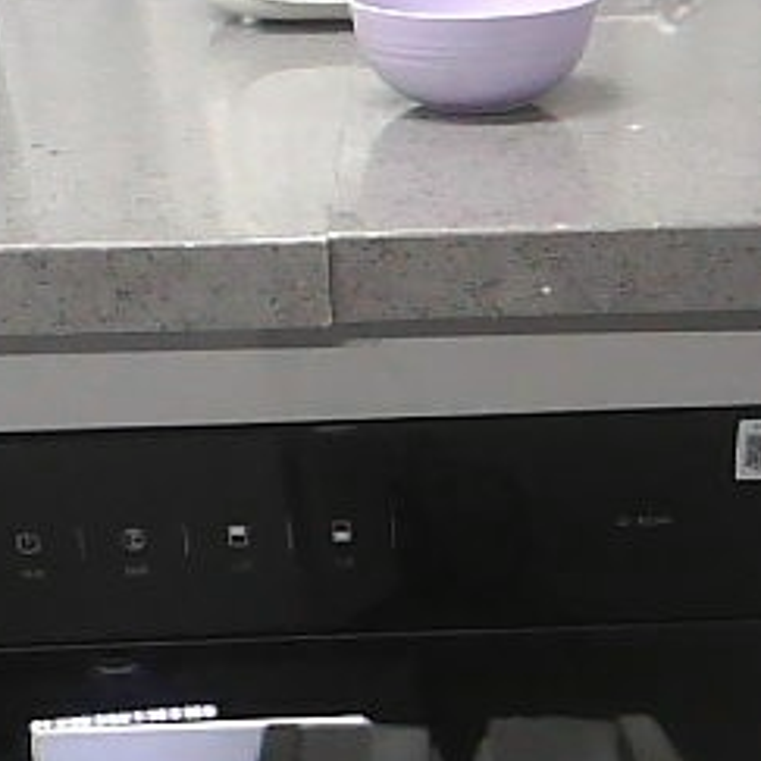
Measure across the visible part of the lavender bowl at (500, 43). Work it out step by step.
True size: about 11.8 cm
Opposite edges: (358, 43), (587, 43)
Size in the image = 587 - 358 = 229 px
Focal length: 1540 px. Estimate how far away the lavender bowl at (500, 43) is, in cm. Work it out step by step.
Distance from the camera = focal length * true size / size in the image = 1540 * 11.8 / 229 = 79.4 cm
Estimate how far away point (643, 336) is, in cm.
66.2
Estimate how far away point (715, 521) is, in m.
0.701
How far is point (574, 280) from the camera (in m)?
0.641
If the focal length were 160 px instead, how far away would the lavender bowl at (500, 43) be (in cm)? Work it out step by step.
Distance from the camera = focal length * true size / size in the image = 160 * 11.8 / 229 = 8.2 cm
